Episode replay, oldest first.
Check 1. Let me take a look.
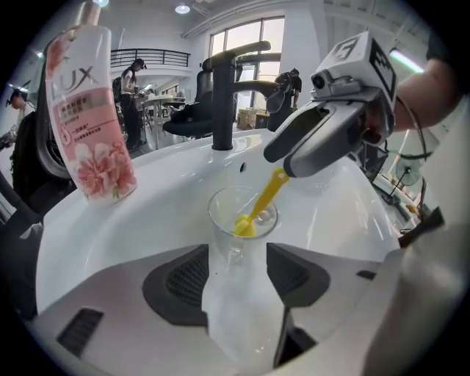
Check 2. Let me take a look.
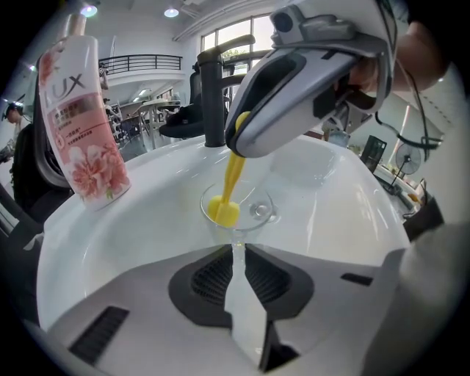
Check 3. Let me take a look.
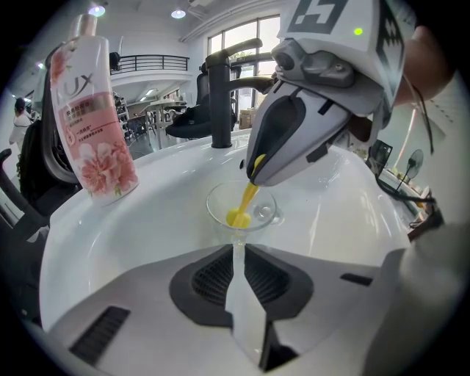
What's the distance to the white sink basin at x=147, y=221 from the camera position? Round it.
about 9 centimeters
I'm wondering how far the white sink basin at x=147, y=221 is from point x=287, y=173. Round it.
about 14 centimeters
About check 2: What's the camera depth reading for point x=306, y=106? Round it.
about 5 centimeters
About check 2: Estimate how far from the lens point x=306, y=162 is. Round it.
about 33 centimeters
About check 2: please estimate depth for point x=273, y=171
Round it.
about 33 centimeters
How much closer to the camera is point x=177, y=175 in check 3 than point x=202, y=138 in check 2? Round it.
10 centimeters
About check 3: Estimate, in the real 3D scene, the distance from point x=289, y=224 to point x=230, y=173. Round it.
about 16 centimeters
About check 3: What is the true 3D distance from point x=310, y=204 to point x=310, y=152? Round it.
about 23 centimeters
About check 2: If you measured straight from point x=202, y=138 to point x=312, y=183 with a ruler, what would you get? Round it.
about 33 centimeters
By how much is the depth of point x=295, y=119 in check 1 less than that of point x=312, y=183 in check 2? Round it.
17 centimeters
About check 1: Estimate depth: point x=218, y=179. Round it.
about 17 centimeters
